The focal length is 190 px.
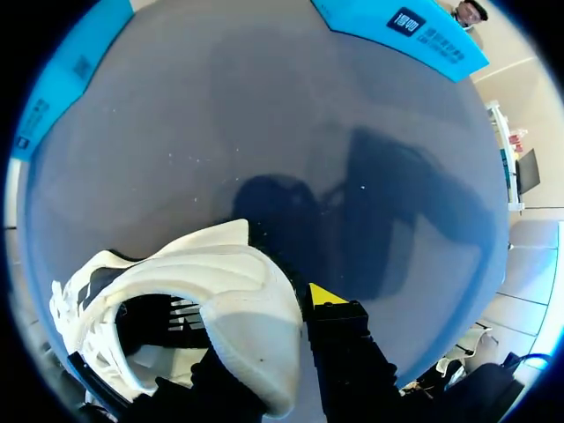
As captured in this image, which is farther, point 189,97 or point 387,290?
point 387,290

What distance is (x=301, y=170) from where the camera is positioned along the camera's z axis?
0.156m

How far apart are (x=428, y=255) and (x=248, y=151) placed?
0.790 ft

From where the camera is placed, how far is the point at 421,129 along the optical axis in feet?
0.620

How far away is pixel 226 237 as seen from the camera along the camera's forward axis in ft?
0.377

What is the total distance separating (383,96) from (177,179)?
0.245 meters

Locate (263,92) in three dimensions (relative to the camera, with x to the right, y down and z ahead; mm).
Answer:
(-30, -120, 147)

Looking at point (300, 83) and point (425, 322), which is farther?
point (425, 322)

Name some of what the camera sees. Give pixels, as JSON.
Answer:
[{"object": "shoe", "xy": [220, 299]}]

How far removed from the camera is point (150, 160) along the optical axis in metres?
0.127

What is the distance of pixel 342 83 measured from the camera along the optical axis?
16.4 cm

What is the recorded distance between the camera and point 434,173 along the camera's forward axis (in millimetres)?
192

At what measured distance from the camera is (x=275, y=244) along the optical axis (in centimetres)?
15.2

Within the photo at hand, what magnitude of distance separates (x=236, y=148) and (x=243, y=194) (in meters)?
0.040

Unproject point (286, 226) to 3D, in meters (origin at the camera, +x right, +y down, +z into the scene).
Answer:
(-0.006, 0.008, 0.154)

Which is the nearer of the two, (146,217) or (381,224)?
(146,217)

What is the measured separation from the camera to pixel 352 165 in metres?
0.166

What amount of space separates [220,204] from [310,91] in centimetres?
14.1
